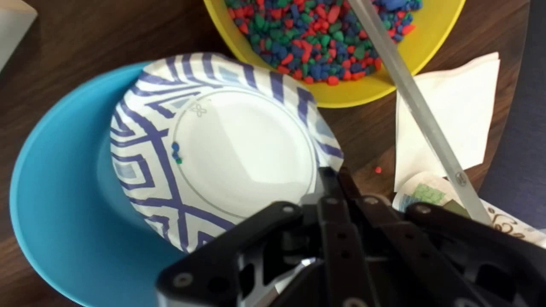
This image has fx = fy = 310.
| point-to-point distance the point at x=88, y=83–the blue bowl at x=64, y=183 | 7.5 cm |
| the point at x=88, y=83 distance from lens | 15.6 cm |
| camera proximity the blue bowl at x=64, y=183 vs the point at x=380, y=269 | the point at x=380, y=269 |
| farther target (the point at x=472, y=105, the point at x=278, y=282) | the point at x=472, y=105 |
